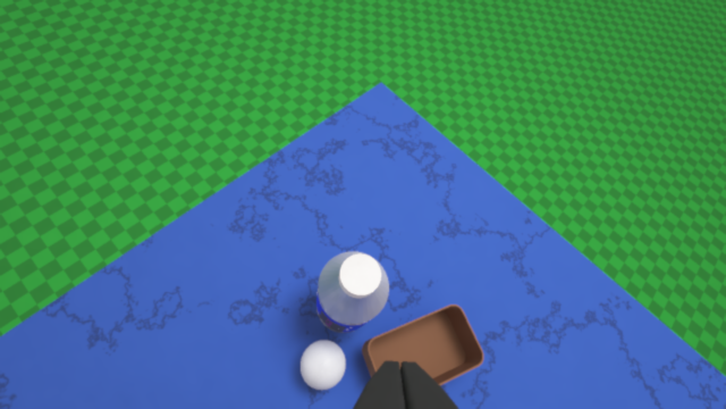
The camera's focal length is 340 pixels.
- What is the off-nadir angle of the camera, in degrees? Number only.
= 26
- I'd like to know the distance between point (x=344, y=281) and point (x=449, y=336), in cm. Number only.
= 18.9
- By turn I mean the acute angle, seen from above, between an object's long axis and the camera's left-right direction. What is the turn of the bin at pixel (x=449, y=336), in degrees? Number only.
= 22
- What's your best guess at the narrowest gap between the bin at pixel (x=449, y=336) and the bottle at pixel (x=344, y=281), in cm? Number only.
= 1.5
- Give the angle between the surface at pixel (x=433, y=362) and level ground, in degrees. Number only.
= 0
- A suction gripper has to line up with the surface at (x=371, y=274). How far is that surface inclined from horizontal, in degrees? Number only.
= 0
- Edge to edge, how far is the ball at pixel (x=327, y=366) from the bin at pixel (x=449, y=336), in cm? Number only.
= 2.1
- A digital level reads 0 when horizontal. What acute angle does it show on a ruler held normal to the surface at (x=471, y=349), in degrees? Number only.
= 0
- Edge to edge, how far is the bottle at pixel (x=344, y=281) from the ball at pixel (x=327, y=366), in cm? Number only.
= 1.2
